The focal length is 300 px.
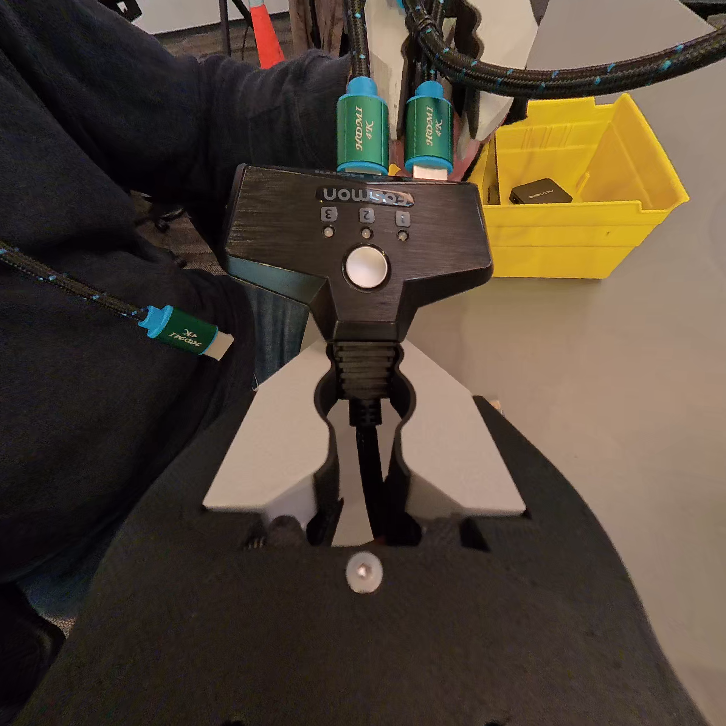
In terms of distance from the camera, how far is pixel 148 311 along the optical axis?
136 mm

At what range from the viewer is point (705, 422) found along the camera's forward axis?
0.27 meters

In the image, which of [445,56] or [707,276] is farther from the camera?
[707,276]

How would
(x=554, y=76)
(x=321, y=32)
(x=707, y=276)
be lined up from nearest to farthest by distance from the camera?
(x=554, y=76) → (x=707, y=276) → (x=321, y=32)

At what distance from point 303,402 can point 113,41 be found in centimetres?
38.1

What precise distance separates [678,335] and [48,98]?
2.013 ft

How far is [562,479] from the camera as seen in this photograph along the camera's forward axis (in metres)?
0.07

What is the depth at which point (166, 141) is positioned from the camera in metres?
0.30

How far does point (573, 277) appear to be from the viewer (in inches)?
13.95

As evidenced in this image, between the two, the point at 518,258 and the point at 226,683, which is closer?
the point at 226,683

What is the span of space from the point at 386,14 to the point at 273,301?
12.73 inches

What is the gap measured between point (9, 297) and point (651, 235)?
0.63m

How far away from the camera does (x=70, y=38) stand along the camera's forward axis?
245 millimetres

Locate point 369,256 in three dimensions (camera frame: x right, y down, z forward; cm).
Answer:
(0.2, -3.7, 10.6)

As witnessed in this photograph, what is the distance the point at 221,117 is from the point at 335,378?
32.3 cm

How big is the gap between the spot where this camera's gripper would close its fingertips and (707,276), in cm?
43.4

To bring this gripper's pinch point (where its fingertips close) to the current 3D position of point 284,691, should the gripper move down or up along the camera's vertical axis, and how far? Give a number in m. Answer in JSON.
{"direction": "down", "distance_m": 0.056}

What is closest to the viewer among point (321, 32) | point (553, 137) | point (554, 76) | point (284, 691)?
point (284, 691)

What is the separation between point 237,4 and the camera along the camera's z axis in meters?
2.69

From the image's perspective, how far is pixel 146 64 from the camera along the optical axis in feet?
0.88

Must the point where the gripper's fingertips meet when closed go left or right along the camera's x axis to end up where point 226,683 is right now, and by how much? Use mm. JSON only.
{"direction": "left", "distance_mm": 18}

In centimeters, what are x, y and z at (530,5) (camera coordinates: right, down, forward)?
(6.8, -14.5, 12.4)

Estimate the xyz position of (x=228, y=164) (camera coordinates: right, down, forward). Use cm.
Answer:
(-13.7, -20.3, 31.2)

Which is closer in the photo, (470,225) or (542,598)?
(542,598)

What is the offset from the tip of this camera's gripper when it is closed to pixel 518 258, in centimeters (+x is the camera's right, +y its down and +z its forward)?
(17.4, -10.2, 19.0)

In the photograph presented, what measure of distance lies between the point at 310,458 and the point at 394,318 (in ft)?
0.18

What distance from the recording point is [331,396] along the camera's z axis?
10.8 centimetres
